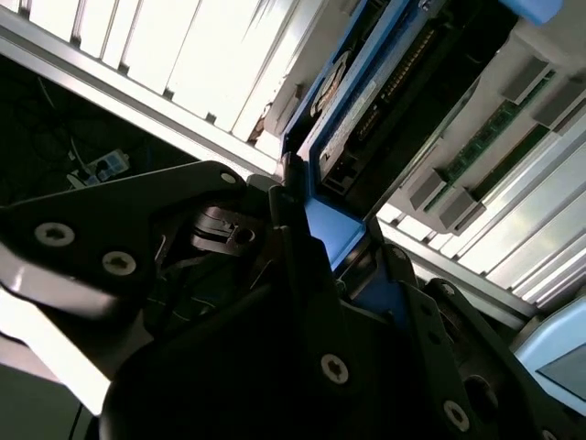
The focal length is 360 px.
depth from camera for the surface at (472, 346)
1. 5.8 cm
2. 10.4 cm
3. 18.5 cm
-> 2. 10.4 cm
depth from camera for the surface at (448, 202)
1. 33.0 cm
2. 18.1 cm
-> 1. 33.0 cm
depth from camera for the surface at (318, 201)
1. 23.9 cm
2. 45.5 cm
3. 12.6 cm
-> 3. 12.6 cm
depth from camera for the surface at (124, 201)
1. 2.3 cm
2. 8.3 cm
3. 4.4 cm
-> 2. 8.3 cm
depth from camera for the surface at (531, 96)
1. 26.0 cm
2. 112.6 cm
3. 54.1 cm
4. 234.0 cm
-> 1. 26.0 cm
depth from camera for the surface at (226, 247)
1. 2.0 cm
2. 3.6 cm
3. 6.2 cm
4. 10.9 cm
-> 4. 10.9 cm
